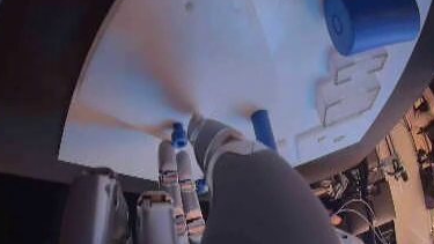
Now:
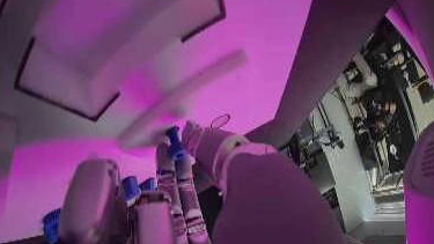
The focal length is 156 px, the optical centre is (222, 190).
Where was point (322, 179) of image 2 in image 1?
[382, 210]
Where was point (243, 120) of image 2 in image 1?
[344, 140]
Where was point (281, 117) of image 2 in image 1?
[362, 141]
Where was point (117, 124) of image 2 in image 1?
[307, 128]
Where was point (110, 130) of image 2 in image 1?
[302, 129]
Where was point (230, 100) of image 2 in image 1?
[347, 128]
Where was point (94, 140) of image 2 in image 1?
[293, 132]
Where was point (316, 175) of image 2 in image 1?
[377, 204]
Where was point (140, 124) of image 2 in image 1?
[314, 131]
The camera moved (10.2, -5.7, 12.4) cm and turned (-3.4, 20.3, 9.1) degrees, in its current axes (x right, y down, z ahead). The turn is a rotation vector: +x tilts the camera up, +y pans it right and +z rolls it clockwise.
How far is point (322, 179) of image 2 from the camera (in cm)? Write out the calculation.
In image 1: (382, 210)
Lens distortion: too large to triangulate
Depth by eye ≈ 130.2 cm
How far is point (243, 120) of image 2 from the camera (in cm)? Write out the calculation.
In image 1: (344, 140)
Lens distortion: too large to triangulate
Depth by eye ≈ 19.1 cm
